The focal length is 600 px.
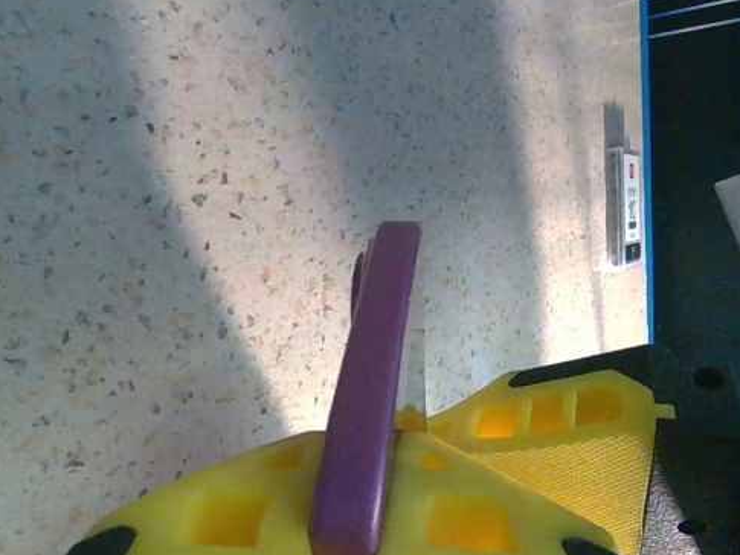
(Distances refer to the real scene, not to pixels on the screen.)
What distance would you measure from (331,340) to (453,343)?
8.2 centimetres

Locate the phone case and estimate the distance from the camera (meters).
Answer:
[368,406], 0.074 meters

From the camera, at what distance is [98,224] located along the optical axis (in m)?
0.124

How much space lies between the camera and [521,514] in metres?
0.069

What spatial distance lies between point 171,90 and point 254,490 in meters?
0.101

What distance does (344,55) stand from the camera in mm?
189

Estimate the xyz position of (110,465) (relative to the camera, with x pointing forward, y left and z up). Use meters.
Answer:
(0.129, 0.057, -0.041)

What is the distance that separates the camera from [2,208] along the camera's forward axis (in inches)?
4.25

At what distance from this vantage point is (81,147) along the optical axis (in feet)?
0.394

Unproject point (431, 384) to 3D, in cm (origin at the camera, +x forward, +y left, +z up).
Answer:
(24.1, -2.4, -4.3)

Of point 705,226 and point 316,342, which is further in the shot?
point 705,226

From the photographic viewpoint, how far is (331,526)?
0.207 ft

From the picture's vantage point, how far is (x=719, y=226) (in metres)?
0.571

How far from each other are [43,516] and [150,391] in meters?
0.032

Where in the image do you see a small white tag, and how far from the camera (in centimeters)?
(630, 206), 45.1 centimeters

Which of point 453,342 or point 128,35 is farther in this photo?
point 453,342

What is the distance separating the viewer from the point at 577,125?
0.382m

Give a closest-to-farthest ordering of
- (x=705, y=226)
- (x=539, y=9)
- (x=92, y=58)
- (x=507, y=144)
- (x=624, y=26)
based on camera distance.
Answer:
(x=92, y=58)
(x=507, y=144)
(x=539, y=9)
(x=624, y=26)
(x=705, y=226)

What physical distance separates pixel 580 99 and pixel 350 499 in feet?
1.227
